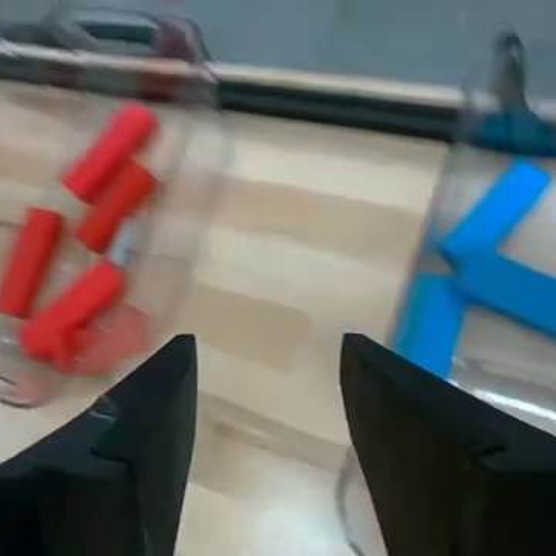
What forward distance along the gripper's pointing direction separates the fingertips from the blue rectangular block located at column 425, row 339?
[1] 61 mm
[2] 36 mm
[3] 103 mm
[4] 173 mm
[4] 173 mm
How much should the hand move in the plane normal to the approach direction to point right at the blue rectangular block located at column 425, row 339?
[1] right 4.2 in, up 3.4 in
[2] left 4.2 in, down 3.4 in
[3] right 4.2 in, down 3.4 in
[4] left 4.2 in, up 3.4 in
[3] right 4.2 in, down 3.4 in
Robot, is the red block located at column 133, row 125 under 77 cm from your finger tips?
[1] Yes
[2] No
[1] Yes
